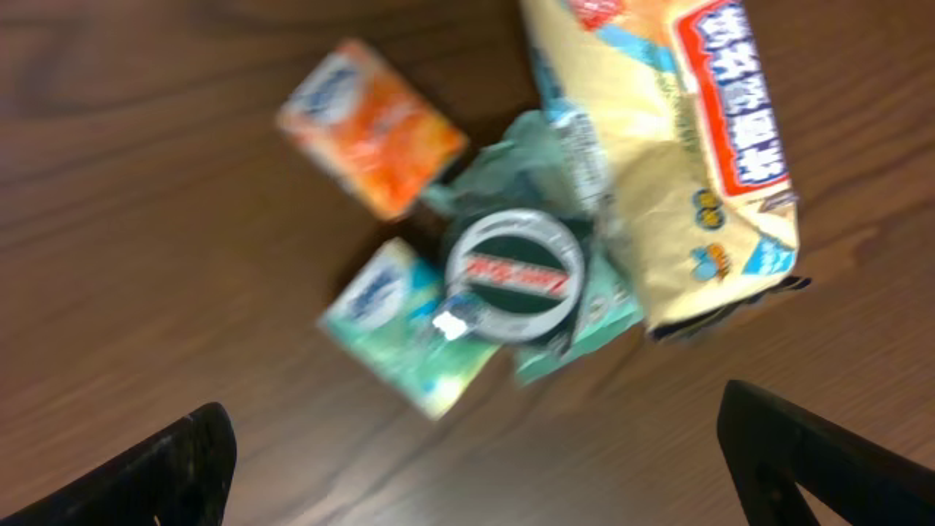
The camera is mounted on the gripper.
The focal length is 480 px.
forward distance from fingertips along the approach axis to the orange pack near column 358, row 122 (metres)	0.156
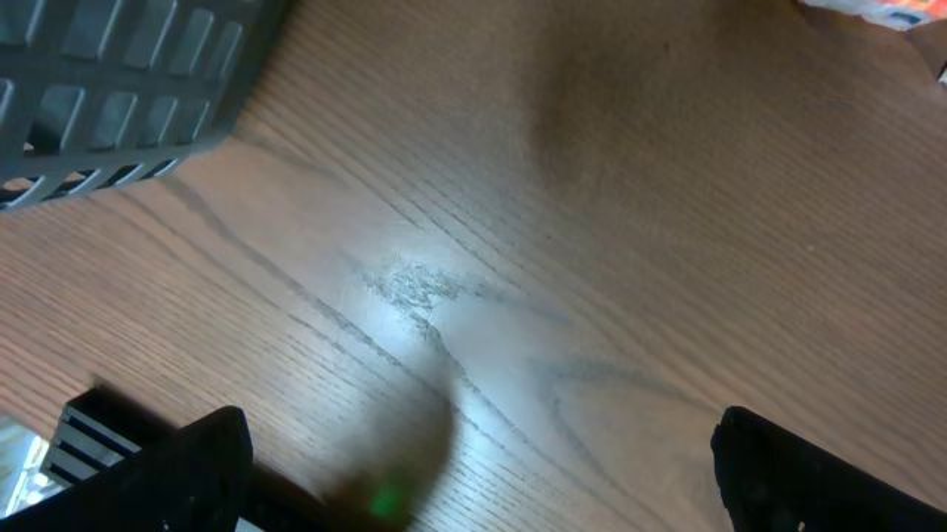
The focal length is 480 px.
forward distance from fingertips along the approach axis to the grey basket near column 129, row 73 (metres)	0.099
